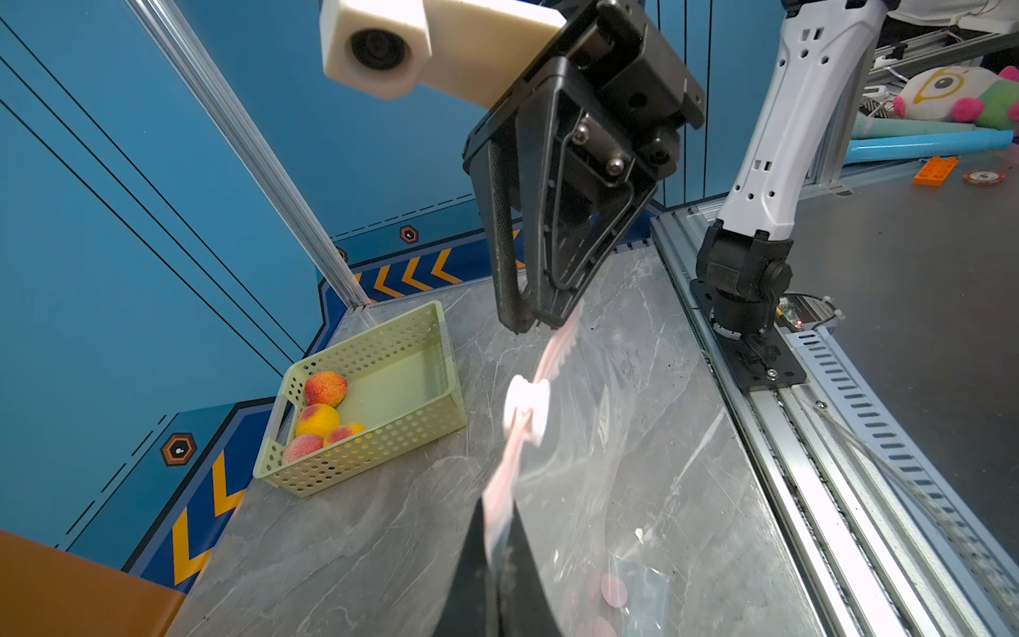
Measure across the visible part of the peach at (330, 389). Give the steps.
Actual size ≈ 6.7 cm
Edges: (305, 386), (346, 391)
Size in pixels = sqrt((346 - 305)^2 + (391 - 386)^2) = 41 px
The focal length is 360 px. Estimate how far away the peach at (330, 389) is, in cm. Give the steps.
Depth = focal length * actual size / size in pixels = 360 * 6.7 / 41 = 58.8 cm
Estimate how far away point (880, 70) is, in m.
0.790
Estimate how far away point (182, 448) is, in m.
0.529
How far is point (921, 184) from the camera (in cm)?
57.1
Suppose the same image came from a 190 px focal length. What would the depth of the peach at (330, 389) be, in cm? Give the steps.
Depth = focal length * actual size / size in pixels = 190 * 6.7 / 41 = 31.0 cm
